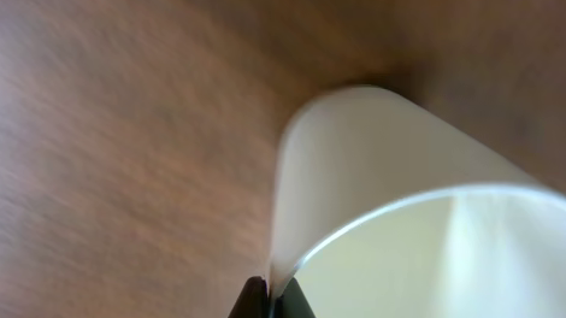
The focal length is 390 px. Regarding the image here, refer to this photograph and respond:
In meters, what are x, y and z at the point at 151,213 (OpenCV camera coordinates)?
(-0.061, 0.025, 0.179)

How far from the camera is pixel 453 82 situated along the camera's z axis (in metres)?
0.151

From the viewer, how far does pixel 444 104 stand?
0.508ft

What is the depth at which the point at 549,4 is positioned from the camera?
0.138m

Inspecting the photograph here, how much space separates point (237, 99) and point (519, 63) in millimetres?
108

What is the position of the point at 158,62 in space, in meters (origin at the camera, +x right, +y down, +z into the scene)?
(-0.047, -0.037, 0.147)

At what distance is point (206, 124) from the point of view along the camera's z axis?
6.24 inches

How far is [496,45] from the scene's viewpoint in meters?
0.144

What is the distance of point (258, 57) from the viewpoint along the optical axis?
0.146 metres

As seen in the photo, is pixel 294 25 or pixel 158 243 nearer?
pixel 294 25

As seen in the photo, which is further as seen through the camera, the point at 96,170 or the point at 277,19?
the point at 96,170

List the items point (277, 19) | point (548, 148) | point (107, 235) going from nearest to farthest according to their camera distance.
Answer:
point (277, 19)
point (548, 148)
point (107, 235)

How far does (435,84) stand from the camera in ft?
0.496

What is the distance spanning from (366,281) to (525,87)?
0.317 feet

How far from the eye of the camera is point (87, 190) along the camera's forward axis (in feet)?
0.568

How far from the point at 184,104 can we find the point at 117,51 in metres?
0.031

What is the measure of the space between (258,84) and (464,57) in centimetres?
7.8

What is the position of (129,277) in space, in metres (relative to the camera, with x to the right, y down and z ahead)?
(-0.078, 0.060, 0.197)

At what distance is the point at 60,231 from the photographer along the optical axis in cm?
18.3

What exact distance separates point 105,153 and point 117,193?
20 millimetres

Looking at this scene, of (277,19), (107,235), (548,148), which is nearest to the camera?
(277,19)

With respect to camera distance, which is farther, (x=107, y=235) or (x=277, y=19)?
(x=107, y=235)

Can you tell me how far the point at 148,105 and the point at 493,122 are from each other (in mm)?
138
